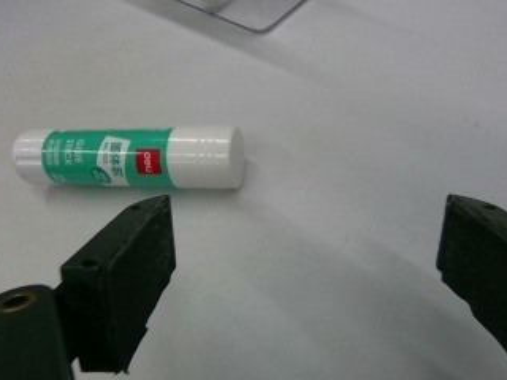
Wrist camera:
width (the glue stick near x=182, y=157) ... 2.3 cm
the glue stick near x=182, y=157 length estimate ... 10.0 cm
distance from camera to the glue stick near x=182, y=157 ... 13.2 cm
